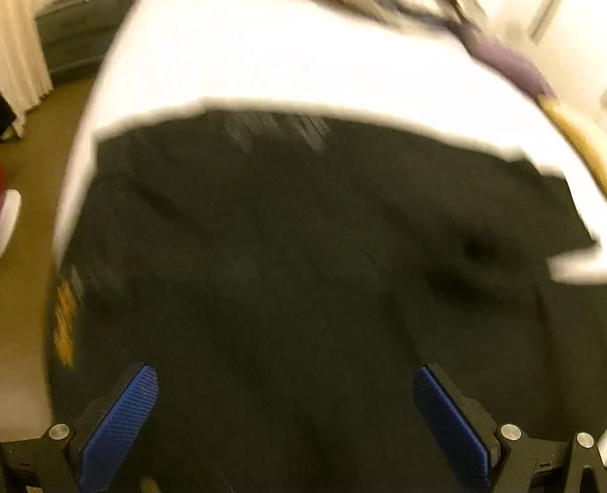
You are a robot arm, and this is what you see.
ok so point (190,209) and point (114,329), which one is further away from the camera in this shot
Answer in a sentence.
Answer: Seen from the camera, of point (190,209) and point (114,329) the further one is point (190,209).
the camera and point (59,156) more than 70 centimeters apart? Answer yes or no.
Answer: yes
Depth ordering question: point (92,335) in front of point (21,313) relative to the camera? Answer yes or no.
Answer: yes
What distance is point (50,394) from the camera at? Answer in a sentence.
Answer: The camera is separated from point (50,394) by 12.4 centimeters.
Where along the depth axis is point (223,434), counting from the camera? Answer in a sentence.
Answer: From the viewpoint of this photo, point (223,434) is 14.5 centimeters away.
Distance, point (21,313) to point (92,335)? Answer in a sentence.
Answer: Point (92,335) lies at a distance from point (21,313) of about 93.2 centimeters.
